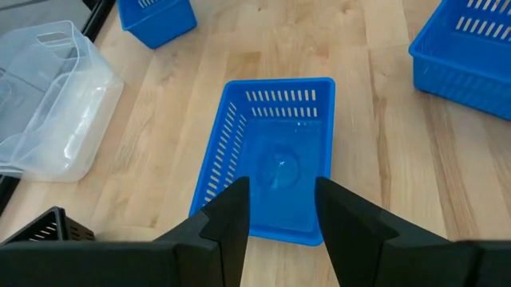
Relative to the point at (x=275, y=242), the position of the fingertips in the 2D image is higher.
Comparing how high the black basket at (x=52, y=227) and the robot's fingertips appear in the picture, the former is lower.
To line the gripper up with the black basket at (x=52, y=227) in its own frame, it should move 22.5 centimetres to the left and 11.6 centimetres down.
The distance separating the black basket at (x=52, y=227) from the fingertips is 28.3 centimetres.
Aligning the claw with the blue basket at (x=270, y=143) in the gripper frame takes 0.3 centimetres to the right and 4.1 centimetres down.
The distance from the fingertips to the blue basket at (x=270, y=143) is 18.3 centimetres.
